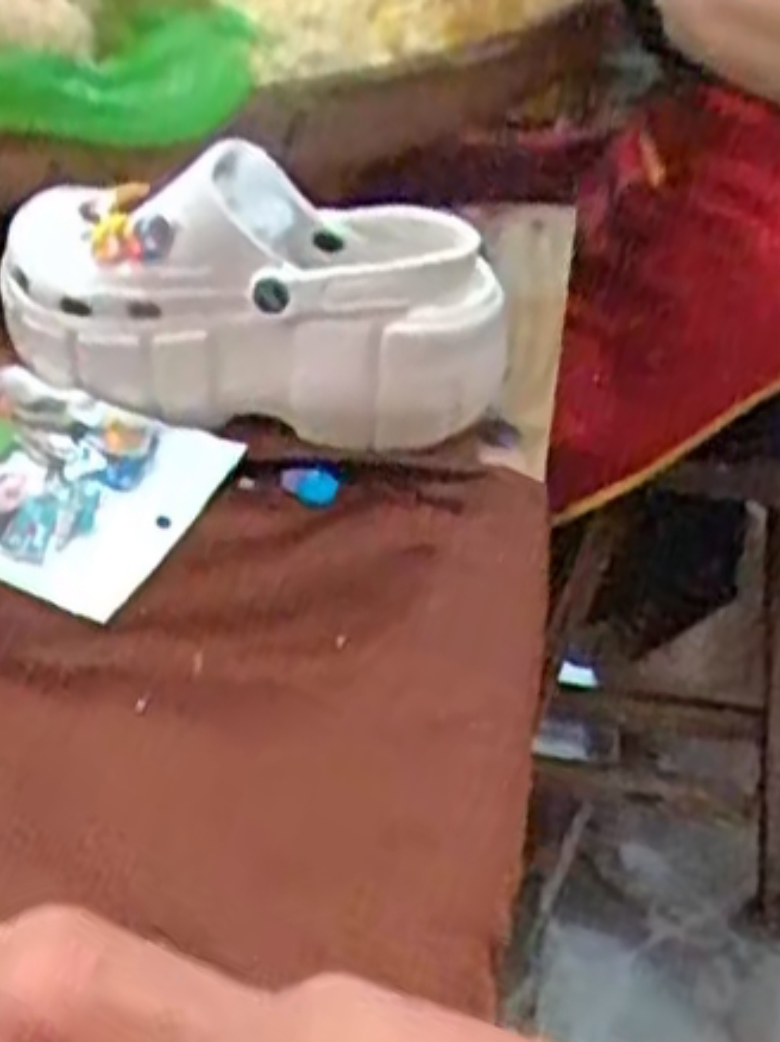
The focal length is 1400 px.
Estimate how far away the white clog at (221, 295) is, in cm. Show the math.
Edges: (3, 249), (507, 333)
True size ≈ 23.4 cm
Apparent size = √((507 − 3)² + (333 − 249)²) = 511 px
Depth = focal length × true size / apparent size = 1400 × 23.4 / 511 = 64.1 cm
